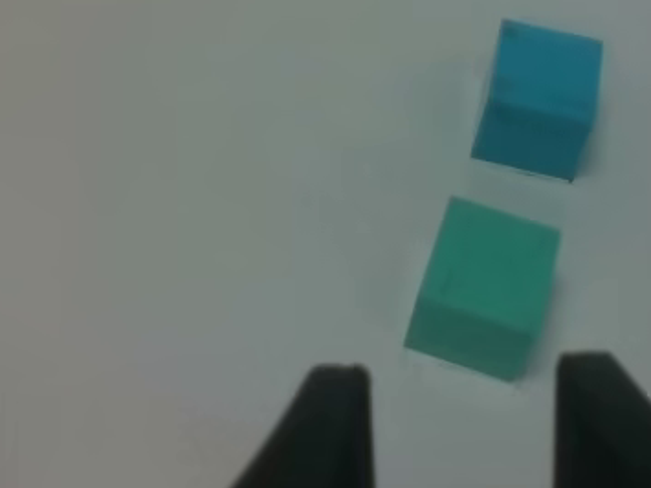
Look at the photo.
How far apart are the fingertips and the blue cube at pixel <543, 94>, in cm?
29 cm

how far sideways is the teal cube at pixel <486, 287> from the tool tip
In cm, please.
right by 2 cm

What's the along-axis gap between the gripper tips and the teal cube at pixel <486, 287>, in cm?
21 cm

